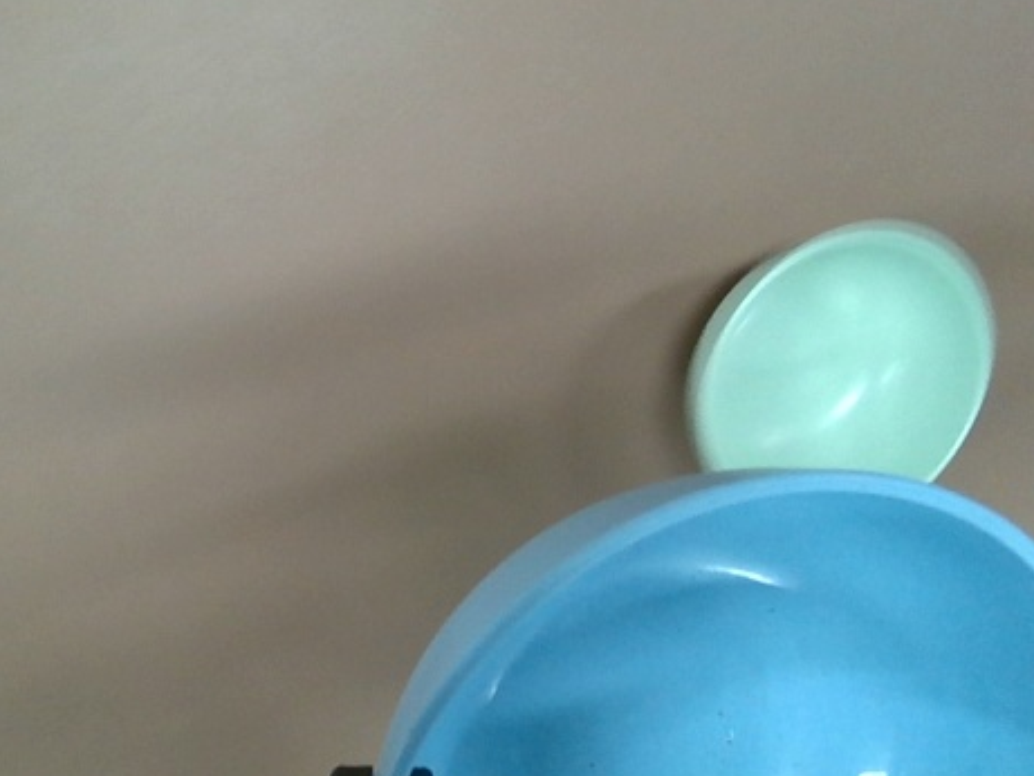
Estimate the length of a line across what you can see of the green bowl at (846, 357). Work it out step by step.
True size ≈ 12.3 cm
Opposite edges: (700, 341), (991, 354)
Size in the image = √((991 - 700)² + (354 - 341)²) = 291 px
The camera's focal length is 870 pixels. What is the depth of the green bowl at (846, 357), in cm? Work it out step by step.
Depth = focal length × true size / size in the image = 870 × 12.3 / 291 = 36.8 cm
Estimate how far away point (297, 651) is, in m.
0.43
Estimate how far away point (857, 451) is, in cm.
40.5
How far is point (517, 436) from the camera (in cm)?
40.7
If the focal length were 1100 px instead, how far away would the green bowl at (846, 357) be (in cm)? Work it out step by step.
Depth = focal length × true size / size in the image = 1100 × 12.3 / 291 = 46.5 cm
